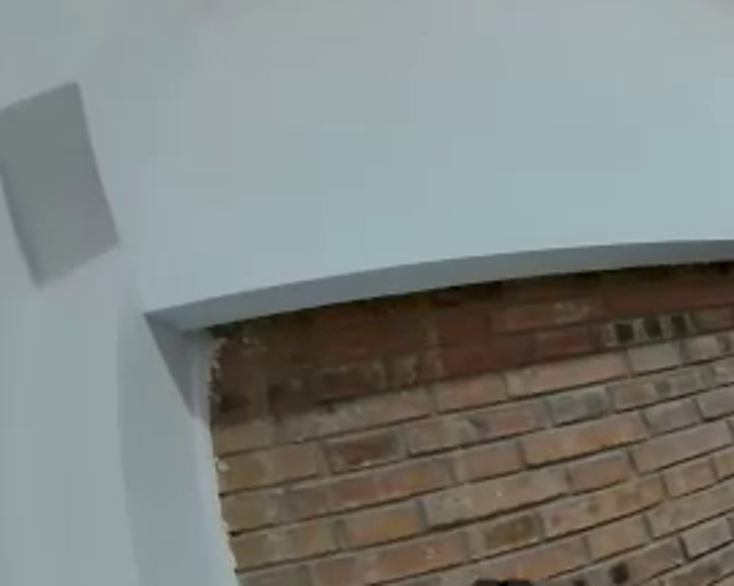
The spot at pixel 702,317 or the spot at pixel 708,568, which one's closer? the spot at pixel 708,568
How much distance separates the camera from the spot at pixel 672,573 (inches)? around 17.5 inches
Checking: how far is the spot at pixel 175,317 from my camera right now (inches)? around 23.9 inches
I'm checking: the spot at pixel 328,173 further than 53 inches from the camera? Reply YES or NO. NO
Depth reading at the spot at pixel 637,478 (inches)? around 20.9 inches
